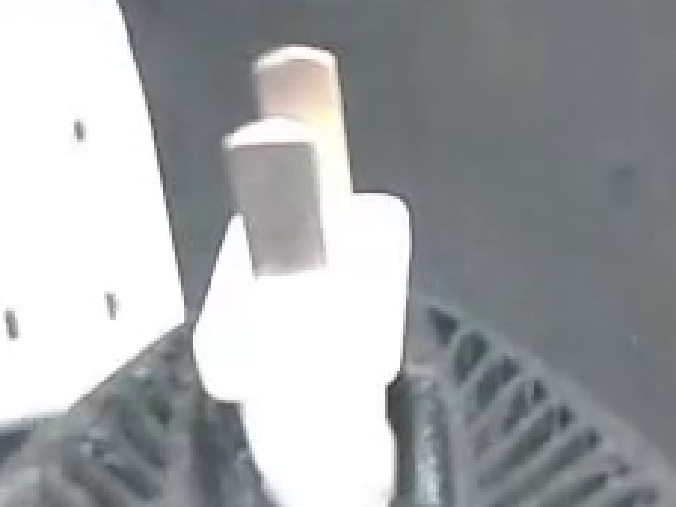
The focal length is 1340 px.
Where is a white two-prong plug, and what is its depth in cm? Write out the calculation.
Pixel: (306, 283)
Opposite edges: (193, 348), (400, 361)
Size in the image = √((400 − 193)² + (361 − 348)²) = 207 px
Physical size ≈ 1.8 cm
Distance from the camera = focal length × physical size / size in the image = 1340 × 1.8 / 207 = 11.7 cm
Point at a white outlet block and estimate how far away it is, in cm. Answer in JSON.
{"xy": [19, 247], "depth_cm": 16.2}
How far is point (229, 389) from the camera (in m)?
0.112
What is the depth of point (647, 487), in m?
0.099
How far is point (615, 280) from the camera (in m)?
0.217
